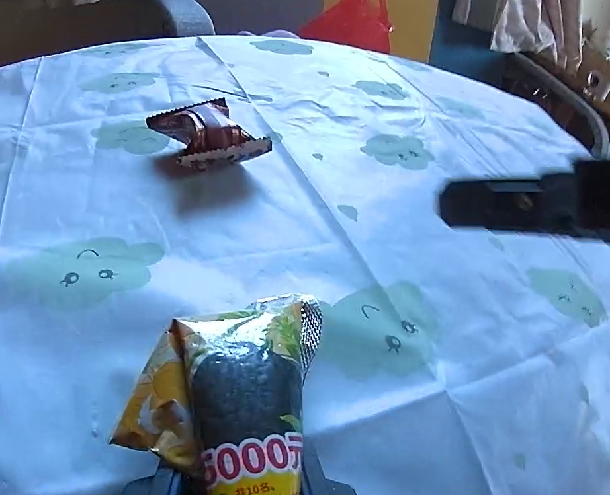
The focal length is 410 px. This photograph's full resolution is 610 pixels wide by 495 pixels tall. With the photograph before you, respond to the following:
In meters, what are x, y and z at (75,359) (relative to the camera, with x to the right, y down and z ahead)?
(-0.080, 0.037, 0.122)

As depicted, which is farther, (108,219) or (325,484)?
(108,219)

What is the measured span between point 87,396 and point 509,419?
0.549ft

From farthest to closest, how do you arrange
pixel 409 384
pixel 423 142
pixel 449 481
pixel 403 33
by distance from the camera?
pixel 403 33 → pixel 423 142 → pixel 409 384 → pixel 449 481

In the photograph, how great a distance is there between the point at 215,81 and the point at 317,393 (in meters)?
0.28

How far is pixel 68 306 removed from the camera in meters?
0.14

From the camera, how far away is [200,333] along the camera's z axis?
10.2cm

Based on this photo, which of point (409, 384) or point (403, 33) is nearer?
point (409, 384)

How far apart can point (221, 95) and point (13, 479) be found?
288 mm

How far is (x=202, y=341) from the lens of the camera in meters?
0.10

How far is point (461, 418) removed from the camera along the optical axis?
0.14 m

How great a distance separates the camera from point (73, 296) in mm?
142

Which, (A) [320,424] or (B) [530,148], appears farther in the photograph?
(B) [530,148]

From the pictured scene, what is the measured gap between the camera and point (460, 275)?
8.12 inches

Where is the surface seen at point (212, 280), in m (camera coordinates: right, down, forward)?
(-0.038, 0.013, 0.164)

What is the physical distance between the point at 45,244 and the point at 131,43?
31.6 cm

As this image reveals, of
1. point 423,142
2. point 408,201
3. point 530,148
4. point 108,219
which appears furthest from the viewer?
point 530,148

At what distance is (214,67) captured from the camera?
1.114ft

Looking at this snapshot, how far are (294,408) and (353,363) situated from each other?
0.06 meters

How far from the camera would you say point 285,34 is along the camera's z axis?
663 mm

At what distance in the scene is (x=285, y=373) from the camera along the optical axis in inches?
3.93

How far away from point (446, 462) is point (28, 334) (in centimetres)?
16.4

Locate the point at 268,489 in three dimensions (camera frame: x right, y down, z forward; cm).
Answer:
(-0.7, 5.2, 7.7)
